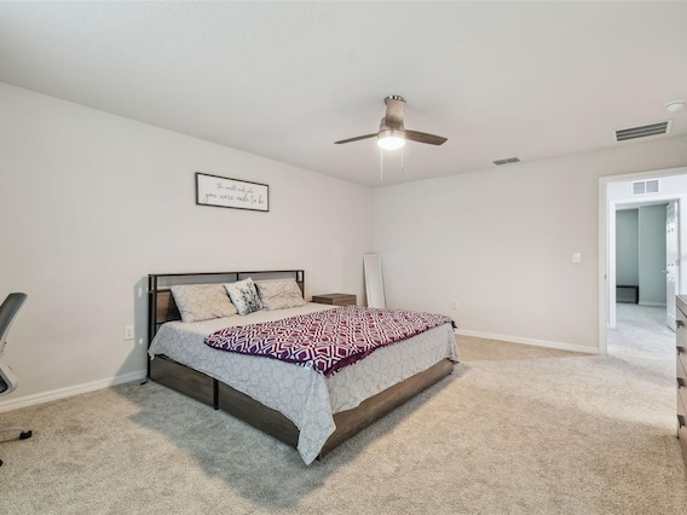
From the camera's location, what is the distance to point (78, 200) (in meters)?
2.97

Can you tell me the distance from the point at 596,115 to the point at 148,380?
16.0ft

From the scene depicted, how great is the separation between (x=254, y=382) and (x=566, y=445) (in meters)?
2.04

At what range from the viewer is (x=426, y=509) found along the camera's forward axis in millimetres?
1699

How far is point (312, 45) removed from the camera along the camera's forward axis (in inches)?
85.4

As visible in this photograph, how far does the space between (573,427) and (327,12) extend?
3096mm

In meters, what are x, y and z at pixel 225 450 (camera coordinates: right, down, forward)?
(-0.74, 1.20, 2.16)

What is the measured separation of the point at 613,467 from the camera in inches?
81.8

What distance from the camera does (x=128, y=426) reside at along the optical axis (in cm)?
243

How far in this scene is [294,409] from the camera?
2.10 m

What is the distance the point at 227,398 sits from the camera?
102 inches

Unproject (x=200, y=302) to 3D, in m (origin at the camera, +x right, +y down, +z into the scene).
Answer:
(-1.41, 0.44, 3.40)

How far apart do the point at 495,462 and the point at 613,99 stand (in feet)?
9.77

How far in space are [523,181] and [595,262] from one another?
4.45ft

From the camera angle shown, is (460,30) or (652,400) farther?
(652,400)

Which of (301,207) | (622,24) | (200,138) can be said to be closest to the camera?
(622,24)

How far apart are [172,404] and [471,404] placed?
242 cm

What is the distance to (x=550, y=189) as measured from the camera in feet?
15.6

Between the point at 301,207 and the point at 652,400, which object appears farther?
the point at 301,207

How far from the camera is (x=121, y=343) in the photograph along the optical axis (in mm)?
3261

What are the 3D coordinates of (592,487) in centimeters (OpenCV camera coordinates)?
(129, 120, 189)

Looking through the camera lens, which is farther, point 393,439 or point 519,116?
point 519,116

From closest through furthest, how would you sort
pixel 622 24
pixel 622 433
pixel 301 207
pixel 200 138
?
1. pixel 622 24
2. pixel 622 433
3. pixel 200 138
4. pixel 301 207
